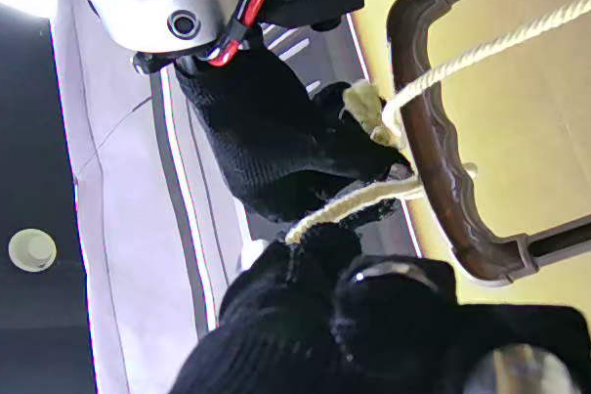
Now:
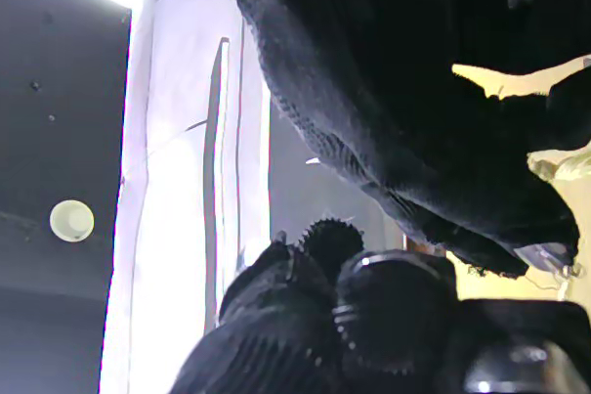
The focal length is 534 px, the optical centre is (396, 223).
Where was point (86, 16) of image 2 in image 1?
[0, 33]
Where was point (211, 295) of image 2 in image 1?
[194, 273]
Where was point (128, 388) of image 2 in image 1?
[128, 391]
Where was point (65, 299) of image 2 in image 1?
[42, 331]
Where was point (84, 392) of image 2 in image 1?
out of view
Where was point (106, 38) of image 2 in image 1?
[25, 49]
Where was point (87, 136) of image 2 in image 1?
[30, 162]
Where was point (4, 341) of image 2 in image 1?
out of view
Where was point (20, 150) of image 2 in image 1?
out of view
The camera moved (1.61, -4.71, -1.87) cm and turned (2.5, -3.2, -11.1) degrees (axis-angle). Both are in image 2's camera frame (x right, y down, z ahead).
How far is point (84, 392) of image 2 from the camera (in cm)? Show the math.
Same point in image 1: out of view, so can't triangulate
Depth by eye ≈ 187.8 cm
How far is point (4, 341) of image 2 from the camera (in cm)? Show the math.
Same point in image 1: out of view, so can't triangulate
Depth by eye ≈ 171.7 cm
